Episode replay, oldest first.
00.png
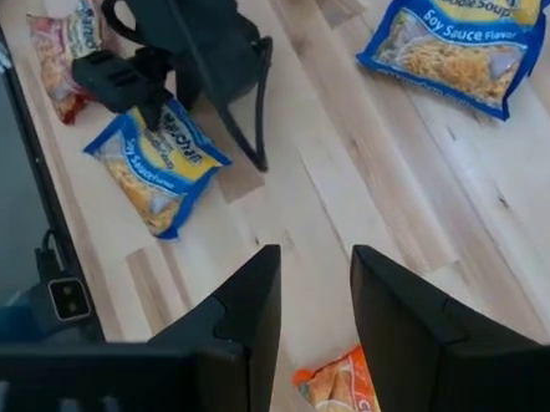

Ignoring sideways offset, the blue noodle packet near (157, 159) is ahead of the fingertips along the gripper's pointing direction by 29.3 centimetres.
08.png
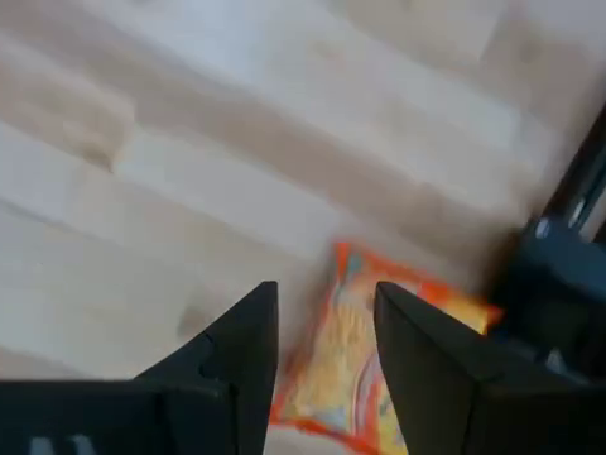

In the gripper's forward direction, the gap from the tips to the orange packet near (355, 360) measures 12.3 centimetres.
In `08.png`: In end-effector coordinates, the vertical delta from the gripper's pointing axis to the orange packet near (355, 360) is 11.6 centimetres down.
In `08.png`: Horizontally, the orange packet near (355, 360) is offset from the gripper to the right.
